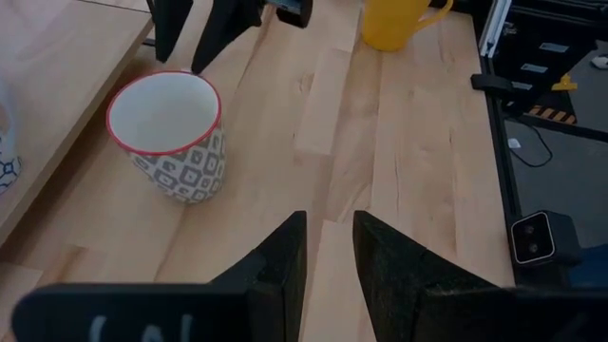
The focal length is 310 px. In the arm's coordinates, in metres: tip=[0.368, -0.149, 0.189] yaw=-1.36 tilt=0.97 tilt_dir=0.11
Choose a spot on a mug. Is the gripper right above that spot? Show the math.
Mug: at (163, 118)
Where the gripper would land: (289, 321)
Gap right in the image ≈ -0.117 m
Gap up in the image ≈ 0.138 m
Image right, in the arm's axes = (cos(yaw), sin(yaw)) = (cos(-1.36), sin(-1.36)) = (0.209, -0.978)
Image up, in the arm's axes = (-sin(yaw), cos(yaw)) = (0.978, 0.209)
Move = gap right × image right + gap up × image up = -0.117 × (0.209, -0.978) + 0.138 × (0.978, 0.209) = (0.111, 0.143) m
Goal = tip + move = (0.368, -0.149) + (0.111, 0.143) = (0.479, -0.006) m
Distance to move = √(0.111² + 0.143²) = 0.181 m
Lined up (within 0.02 m)? 0.181 ≥ 0.02, so no
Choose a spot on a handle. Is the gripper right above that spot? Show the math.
Handle: at (440, 14)
Where the gripper would land: (289, 321)
Gap right in the image ≈ 0.194 m
Gap up in the image ≈ 0.380 m
Image right, in the arm's axes = (cos(yaw), sin(yaw)) = (cos(-1.36), sin(-1.36)) = (0.209, -0.978)
Image up, in the arm's axes = (-sin(yaw), cos(yaw)) = (0.978, 0.209)
Move = gap right × image right + gap up × image up = 0.194 × (0.209, -0.978) + 0.380 × (0.978, 0.209) = (0.412, -0.110) m
Goal = tip + move = (0.368, -0.149) + (0.412, -0.110) = (0.780, -0.259) m
Distance to move = √(0.412² + (-0.110)²) = 0.426 m
Lined up (within 0.02 m)? 0.426 ≥ 0.02, so no
